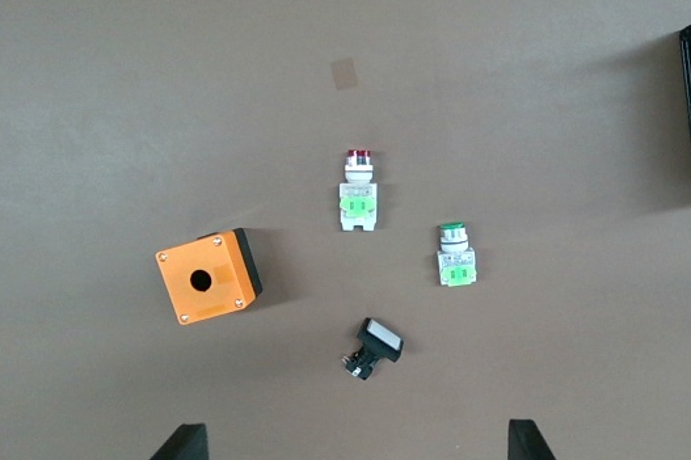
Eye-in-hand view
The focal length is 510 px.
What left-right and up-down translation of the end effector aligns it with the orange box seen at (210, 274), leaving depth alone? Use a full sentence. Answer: Along its own axes, the gripper should go toward the orange box by 16.8 cm to the left and 0.1 cm up.
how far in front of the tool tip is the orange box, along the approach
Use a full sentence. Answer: To be level with the orange box, the gripper must still advance 32.9 cm.
